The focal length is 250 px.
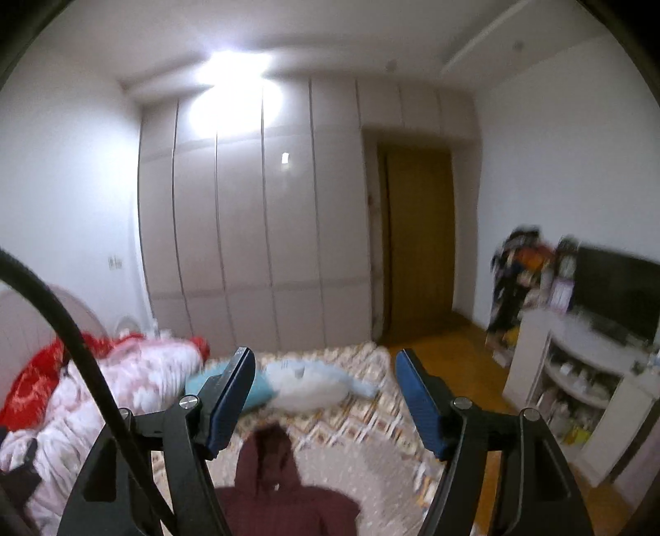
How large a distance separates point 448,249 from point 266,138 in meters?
2.410

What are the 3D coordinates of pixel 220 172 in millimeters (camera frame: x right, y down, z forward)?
(-878, -787, 1818)

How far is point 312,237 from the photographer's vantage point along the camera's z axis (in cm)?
206.0

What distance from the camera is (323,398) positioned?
898 millimetres

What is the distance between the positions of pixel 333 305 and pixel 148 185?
2004mm

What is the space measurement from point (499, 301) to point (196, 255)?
2.816 m

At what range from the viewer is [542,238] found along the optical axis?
1637 mm

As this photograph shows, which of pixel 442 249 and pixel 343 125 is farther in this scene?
pixel 442 249

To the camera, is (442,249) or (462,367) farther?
(442,249)

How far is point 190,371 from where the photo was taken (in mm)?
1014

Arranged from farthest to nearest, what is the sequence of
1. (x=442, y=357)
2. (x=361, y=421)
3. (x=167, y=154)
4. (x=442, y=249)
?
(x=442, y=249) → (x=442, y=357) → (x=167, y=154) → (x=361, y=421)

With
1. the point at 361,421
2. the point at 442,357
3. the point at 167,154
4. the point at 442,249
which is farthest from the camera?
the point at 442,249

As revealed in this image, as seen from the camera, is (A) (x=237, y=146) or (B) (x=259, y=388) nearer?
(B) (x=259, y=388)

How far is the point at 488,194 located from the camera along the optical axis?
89.27 inches

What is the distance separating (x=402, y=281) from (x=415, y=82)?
2191 millimetres

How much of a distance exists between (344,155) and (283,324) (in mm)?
1534

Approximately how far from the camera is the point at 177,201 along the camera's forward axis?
1810 mm

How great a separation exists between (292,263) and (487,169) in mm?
2245

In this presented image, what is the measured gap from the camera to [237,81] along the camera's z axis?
1625 millimetres

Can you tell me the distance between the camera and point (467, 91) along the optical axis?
1931mm

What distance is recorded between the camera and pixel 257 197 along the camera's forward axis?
1.913 m

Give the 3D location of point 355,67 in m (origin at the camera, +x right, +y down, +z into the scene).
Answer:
(0.226, -1.744, 1.684)

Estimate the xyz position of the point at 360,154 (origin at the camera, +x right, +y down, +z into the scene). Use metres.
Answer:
(0.256, -0.951, 1.954)
